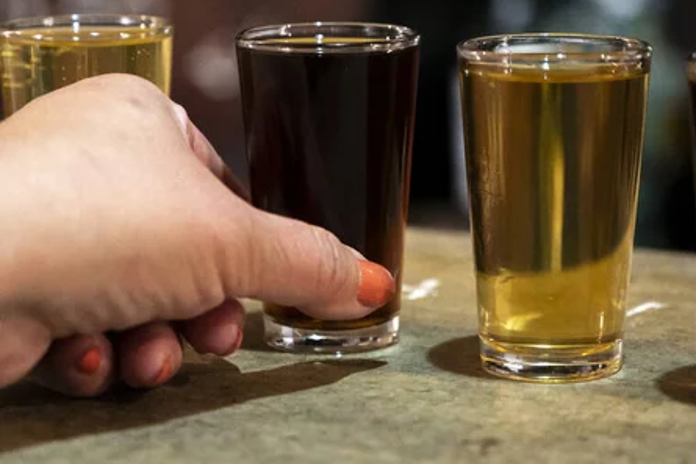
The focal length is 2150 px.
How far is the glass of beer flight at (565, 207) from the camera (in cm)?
56.1
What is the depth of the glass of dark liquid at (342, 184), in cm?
59.3
